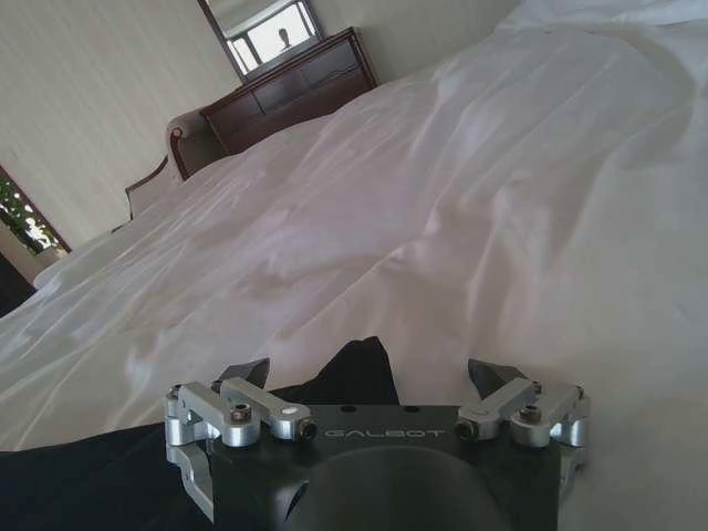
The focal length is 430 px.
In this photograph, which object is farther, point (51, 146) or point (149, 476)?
point (51, 146)

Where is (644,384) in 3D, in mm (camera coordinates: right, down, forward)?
(104, 41, 151)

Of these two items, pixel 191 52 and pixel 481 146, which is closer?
pixel 481 146

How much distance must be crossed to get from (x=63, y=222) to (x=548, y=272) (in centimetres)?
469.3

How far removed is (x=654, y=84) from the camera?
355 mm

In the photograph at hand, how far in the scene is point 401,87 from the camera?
1058 mm

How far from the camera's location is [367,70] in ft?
8.930

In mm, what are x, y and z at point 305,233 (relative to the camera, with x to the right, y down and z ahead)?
(-44, -35, 439)

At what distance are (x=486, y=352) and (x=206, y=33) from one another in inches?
140.88

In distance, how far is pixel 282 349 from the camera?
28.2 centimetres

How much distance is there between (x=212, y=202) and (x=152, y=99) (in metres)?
3.105

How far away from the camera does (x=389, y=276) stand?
0.305 m

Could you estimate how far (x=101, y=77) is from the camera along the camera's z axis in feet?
10.943

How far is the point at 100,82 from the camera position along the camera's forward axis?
335.5 centimetres

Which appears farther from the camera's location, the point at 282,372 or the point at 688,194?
the point at 282,372

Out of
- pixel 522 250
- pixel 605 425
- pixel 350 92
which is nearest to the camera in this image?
pixel 605 425

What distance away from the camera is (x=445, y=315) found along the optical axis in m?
0.244

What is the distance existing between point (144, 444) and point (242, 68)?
3.414m

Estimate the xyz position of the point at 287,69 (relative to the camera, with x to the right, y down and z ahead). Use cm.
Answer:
(-39.6, -127.7, 275.2)

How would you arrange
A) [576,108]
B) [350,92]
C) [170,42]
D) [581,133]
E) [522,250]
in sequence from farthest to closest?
[170,42] > [350,92] > [576,108] > [581,133] > [522,250]

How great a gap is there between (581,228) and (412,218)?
170mm

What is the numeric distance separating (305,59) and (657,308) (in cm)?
290.8

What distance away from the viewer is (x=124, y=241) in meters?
0.958
